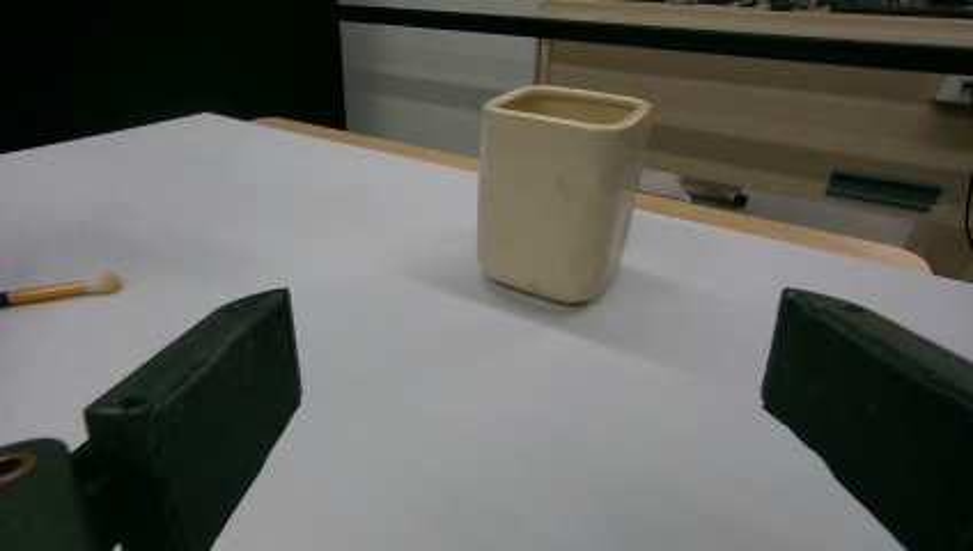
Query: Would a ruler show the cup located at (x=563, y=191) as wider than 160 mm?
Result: No
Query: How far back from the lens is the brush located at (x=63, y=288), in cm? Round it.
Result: I'd say 28 cm.
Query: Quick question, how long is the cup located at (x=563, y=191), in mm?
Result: My estimate is 130 mm.
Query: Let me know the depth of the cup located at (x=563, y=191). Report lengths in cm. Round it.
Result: Roughly 26 cm.
